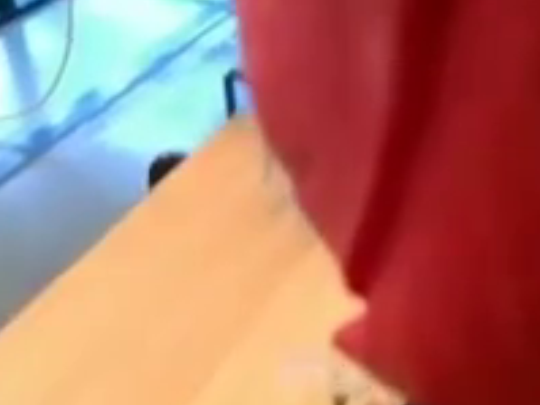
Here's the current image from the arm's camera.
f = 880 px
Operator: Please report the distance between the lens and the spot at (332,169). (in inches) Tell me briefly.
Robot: Measured from the camera, the spot at (332,169) is 2.5 in away.
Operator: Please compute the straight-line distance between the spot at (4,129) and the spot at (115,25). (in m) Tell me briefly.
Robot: Taking depth into account, the spot at (4,129) and the spot at (115,25) are 0.751 m apart.
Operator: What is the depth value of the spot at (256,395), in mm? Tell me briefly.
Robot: From where the picture was taken, the spot at (256,395) is about 425 mm away.
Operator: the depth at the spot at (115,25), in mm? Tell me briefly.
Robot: Looking through the camera, the spot at (115,25) is about 3213 mm away.
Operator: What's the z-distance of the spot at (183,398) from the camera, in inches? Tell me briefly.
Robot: The camera sees the spot at (183,398) at a depth of 16.9 in.
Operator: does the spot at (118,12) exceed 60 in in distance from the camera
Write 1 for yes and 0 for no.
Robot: 1
